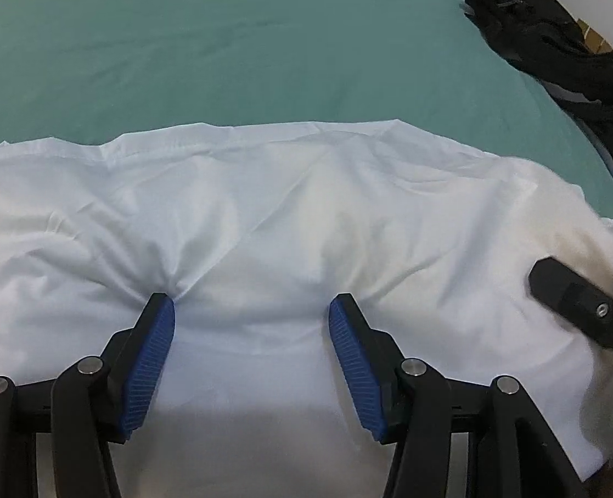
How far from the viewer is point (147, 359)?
0.268 ft

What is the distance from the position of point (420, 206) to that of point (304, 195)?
0.195 ft

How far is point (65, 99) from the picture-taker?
0.159m

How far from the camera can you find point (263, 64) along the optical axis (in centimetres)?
21.5

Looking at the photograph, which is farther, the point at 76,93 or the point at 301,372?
the point at 76,93

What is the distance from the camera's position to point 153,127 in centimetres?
16.3

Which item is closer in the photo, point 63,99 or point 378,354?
point 378,354

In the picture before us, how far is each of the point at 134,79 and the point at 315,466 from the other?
23.3 cm

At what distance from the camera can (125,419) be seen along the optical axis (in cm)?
6.0

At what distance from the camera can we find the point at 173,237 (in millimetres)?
125

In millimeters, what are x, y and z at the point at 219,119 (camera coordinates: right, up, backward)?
(-48, 73, -177)

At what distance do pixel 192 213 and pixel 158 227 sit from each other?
0.049 feet

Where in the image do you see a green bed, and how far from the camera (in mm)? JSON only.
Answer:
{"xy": [233, 35], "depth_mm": 232}

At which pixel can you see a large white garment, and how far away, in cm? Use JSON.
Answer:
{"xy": [245, 227], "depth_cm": 13.3}

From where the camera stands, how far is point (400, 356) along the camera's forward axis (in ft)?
0.281

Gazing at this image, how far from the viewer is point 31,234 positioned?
0.105 meters

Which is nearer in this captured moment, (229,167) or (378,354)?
(378,354)

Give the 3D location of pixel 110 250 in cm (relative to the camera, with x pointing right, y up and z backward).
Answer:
(-7.4, -0.2, -11.4)

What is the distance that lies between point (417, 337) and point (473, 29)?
1.805 feet
